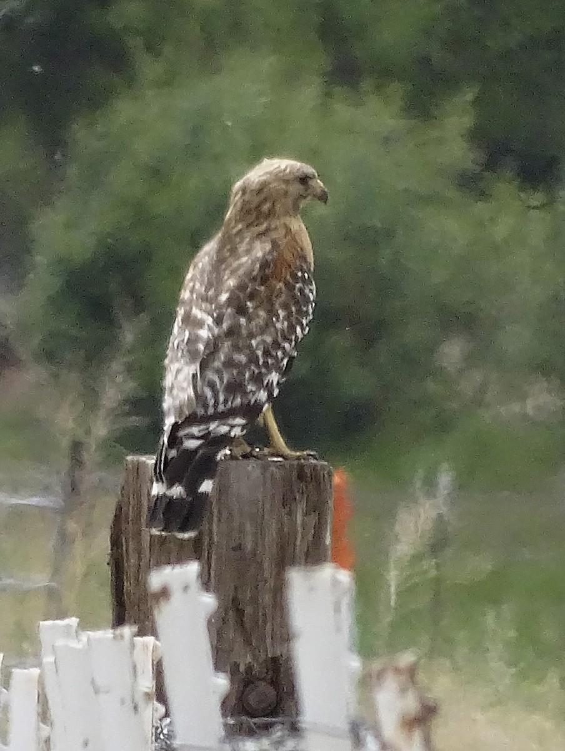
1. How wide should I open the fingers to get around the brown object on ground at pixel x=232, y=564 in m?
Roughly 0.25 m.
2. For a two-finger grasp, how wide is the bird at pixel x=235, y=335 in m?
It's about 0.15 m across.
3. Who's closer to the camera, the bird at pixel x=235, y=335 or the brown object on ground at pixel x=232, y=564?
Going with the brown object on ground.
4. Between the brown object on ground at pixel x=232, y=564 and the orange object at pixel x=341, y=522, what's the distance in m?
That's roughly 0.21 m.
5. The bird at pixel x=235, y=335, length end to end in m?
I'd guess 0.46 m.
